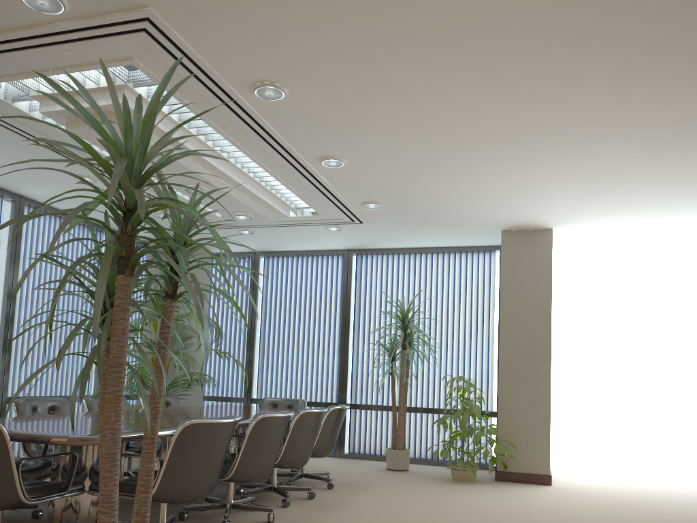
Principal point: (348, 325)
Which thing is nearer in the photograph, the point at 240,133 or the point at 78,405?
the point at 240,133

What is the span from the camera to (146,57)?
3.67 metres

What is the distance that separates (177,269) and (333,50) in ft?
8.07

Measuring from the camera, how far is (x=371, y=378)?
8.69 m

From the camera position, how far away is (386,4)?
305 cm

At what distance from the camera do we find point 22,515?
456 cm

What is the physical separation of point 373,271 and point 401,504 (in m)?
4.15

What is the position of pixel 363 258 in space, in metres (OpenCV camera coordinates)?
(0.22, -1.00, 8.94)

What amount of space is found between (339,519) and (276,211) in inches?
134

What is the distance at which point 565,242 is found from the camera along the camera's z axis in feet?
26.0

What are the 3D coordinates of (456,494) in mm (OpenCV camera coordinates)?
(1114, 1740, 6196)

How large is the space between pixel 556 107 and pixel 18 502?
13.7 ft

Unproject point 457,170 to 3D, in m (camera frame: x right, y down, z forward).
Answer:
(0.98, -1.39, 5.40)

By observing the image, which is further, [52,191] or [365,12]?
[52,191]

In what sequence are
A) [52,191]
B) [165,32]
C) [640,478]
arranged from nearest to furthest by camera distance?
[165,32]
[52,191]
[640,478]

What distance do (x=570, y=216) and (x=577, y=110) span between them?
275cm

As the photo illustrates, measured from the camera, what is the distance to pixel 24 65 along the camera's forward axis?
3.83m

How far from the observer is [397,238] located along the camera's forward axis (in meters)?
8.04

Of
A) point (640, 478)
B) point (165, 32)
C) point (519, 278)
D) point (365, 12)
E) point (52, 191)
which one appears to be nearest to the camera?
point (365, 12)

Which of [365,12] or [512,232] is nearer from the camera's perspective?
[365,12]

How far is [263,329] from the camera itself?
9.27 metres

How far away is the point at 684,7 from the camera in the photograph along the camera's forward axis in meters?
2.98

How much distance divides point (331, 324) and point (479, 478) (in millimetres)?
3137
